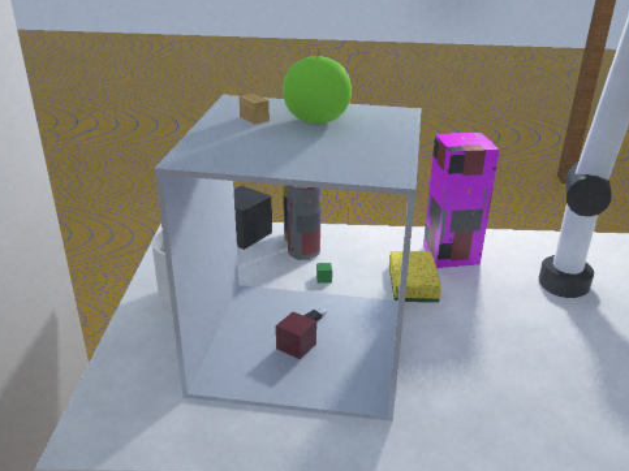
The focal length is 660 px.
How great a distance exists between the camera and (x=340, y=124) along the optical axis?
0.750 meters

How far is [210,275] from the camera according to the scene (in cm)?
82.3

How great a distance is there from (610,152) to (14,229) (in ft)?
2.872

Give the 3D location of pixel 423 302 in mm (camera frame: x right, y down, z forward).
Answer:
(160, 98, 950)

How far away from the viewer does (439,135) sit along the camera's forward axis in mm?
992

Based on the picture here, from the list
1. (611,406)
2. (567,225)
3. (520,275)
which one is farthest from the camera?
(520,275)

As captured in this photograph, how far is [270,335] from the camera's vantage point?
87.0 centimetres

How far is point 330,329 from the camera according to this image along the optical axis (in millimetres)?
881

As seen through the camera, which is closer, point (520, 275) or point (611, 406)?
point (611, 406)

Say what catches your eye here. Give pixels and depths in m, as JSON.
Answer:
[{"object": "can", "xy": [304, 221], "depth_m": 1.011}, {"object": "block", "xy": [296, 335], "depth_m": 0.811}, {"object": "box", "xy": [251, 216], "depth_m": 1.066}]

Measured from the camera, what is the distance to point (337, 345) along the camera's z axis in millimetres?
852

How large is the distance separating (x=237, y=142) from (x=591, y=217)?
523 mm

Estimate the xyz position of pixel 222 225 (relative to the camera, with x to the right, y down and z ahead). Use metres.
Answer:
(-0.119, -0.012, 0.857)

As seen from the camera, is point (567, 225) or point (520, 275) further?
point (520, 275)

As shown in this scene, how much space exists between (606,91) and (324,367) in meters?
0.503

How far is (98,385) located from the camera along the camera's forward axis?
0.792 meters

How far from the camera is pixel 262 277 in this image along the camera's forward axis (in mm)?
1004

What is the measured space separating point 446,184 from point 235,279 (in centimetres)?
33.7
